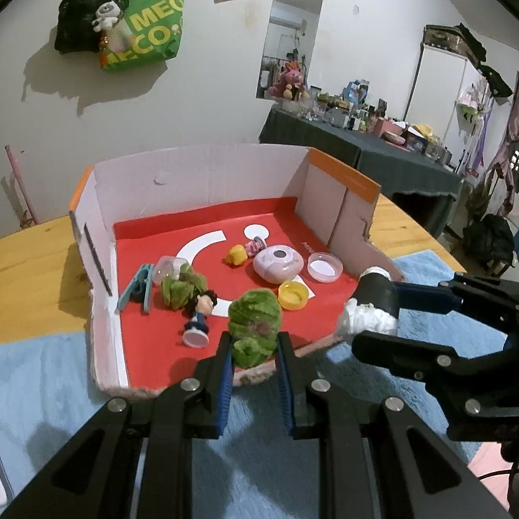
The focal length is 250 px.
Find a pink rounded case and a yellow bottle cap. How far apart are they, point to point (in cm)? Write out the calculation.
Pink rounded case: pixel (278, 263), depth ≈ 24.8 cm
Yellow bottle cap: pixel (292, 296), depth ≈ 24.1 cm
Gap in the image plane ≈ 3.5 cm
Depth gap = 24.8 − 24.1 = 0.7 cm
Distance = √(gap in the image plane² + depth gap²) = √(3.5² + 0.7²) = 3.6 cm
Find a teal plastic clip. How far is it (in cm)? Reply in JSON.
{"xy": [135, 287], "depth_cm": 22.1}
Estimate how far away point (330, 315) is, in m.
0.231
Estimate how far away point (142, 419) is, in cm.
6.3
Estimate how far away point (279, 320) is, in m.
0.113
